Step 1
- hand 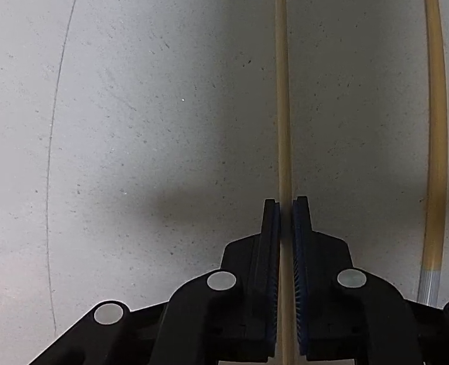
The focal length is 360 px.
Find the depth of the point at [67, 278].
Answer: 0.149 meters
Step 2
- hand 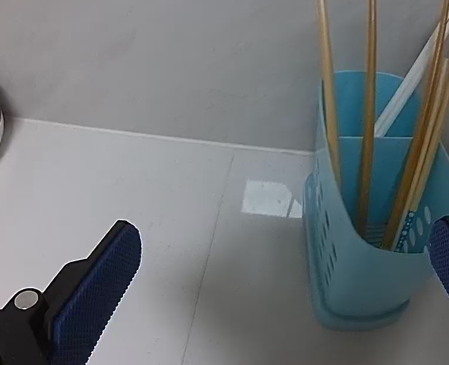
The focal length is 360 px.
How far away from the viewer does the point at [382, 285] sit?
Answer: 0.194 meters
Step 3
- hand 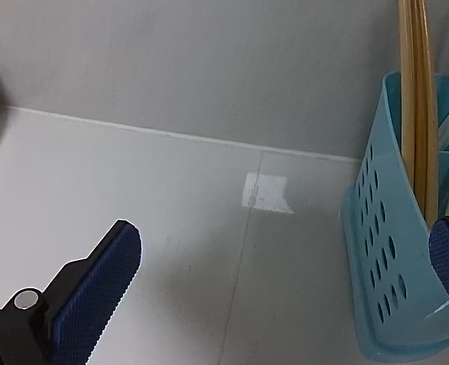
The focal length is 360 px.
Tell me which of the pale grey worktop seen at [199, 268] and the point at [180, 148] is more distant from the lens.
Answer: the point at [180, 148]
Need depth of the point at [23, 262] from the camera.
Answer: 0.274 meters
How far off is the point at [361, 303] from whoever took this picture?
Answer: 0.234 meters
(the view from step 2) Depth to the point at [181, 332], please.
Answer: 0.271 meters
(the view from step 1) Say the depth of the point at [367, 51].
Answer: 0.132 meters
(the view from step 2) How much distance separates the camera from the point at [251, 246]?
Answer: 0.319 meters
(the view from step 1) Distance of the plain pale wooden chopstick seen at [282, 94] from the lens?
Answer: 0.137 meters
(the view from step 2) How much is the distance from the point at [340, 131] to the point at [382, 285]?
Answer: 0.145 meters
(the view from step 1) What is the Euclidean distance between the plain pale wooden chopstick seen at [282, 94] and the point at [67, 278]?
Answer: 0.124 meters
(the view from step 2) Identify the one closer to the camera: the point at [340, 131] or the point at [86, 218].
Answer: the point at [340, 131]
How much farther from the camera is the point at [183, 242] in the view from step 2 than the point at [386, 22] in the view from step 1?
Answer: 0.194 meters
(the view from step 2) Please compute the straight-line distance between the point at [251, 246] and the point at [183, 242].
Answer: 0.062 meters
